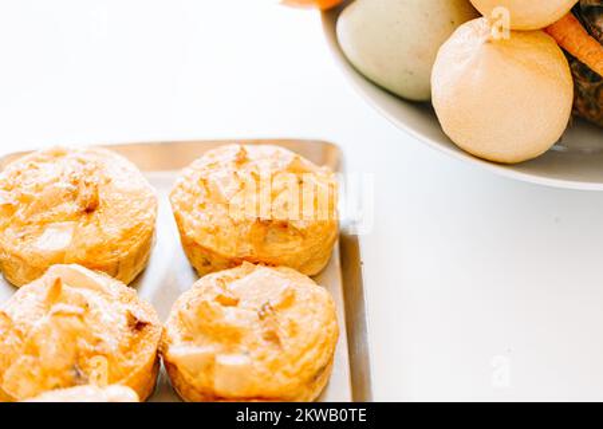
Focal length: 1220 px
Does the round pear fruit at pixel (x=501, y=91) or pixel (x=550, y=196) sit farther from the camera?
Pixel (x=550, y=196).
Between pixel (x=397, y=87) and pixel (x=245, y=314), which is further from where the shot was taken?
Pixel (x=397, y=87).
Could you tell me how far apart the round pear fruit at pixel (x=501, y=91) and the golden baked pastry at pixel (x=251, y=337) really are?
0.162 m.
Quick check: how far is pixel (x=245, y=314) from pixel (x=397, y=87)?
0.165 m.
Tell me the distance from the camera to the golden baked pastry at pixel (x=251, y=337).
0.532 m.
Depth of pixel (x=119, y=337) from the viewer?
0.538 m.
